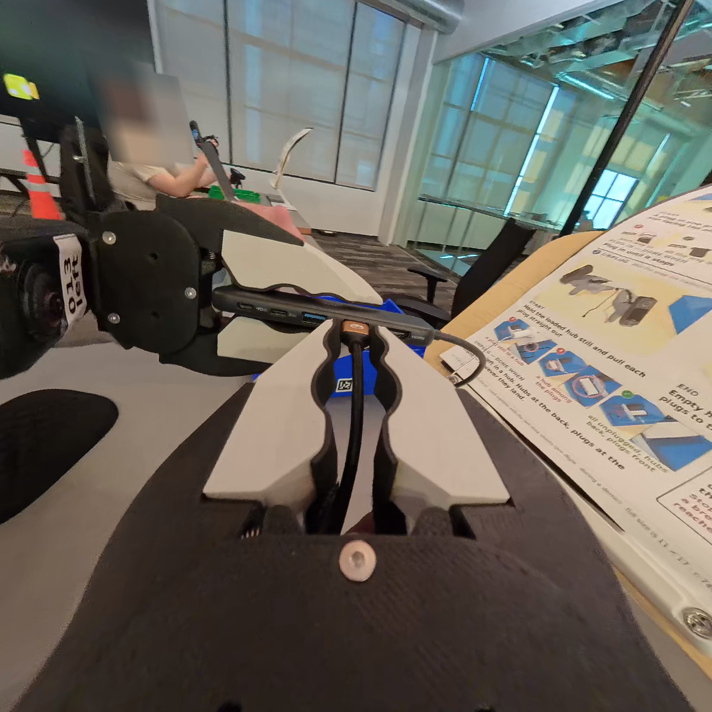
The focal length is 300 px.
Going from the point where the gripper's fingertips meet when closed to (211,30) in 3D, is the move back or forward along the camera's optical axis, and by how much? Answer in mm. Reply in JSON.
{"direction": "forward", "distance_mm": 3352}

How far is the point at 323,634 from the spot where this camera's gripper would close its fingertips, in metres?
0.123

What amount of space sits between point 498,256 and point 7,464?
1.524 metres

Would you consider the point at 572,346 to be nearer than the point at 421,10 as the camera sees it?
Yes

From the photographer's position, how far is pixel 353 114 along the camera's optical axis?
4372mm

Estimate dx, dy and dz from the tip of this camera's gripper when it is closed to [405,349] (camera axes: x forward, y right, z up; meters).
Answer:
(-0.040, 0.018, -0.012)

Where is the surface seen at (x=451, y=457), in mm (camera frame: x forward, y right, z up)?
(72, 23, -24)

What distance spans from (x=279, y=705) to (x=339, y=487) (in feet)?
0.245

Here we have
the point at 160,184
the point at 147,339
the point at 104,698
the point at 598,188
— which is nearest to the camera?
the point at 104,698

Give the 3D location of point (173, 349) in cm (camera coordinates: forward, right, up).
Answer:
(16.5, -10.1, 0.4)

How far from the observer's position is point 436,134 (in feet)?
15.070

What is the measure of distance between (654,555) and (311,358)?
217mm

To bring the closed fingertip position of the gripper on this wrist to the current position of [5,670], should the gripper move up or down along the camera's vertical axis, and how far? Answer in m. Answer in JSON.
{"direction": "down", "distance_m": 0.231}

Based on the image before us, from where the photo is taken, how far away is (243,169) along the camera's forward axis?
426.5 cm

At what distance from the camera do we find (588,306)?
10.67 inches

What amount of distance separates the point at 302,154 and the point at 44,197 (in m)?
3.119

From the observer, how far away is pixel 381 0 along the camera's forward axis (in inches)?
133.10

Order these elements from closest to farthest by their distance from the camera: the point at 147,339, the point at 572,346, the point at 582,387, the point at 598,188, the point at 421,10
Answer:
the point at 147,339
the point at 582,387
the point at 572,346
the point at 421,10
the point at 598,188

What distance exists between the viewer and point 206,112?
386.7 centimetres

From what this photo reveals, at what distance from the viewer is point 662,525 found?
0.552 ft

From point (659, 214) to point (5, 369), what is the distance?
475 mm

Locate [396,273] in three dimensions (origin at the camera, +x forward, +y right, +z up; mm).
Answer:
(3887, 524, 1079)

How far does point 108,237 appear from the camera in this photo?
0.144m

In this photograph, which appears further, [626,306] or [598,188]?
[598,188]

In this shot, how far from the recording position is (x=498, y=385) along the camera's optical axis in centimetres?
26.9

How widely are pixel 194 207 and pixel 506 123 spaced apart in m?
6.449

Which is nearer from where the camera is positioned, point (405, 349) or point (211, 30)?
point (405, 349)
